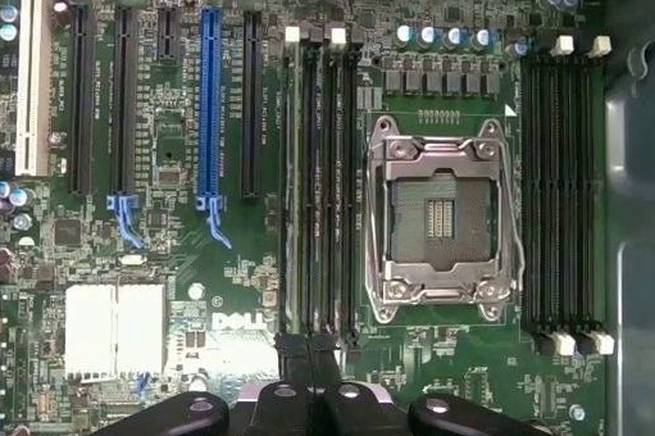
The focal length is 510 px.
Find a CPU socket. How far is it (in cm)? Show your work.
Pixel: (439, 218)
Endpoints: (440, 137), (440, 303)
Size in the image = 303 - 137 = 166 px
Physical size ≈ 8.3 cm
Distance = focal length · physical size / size in the image = 510 · 8.3 / 166 = 25.5 cm
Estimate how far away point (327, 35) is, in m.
0.252
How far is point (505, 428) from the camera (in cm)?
8.6
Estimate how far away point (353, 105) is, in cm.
25.5
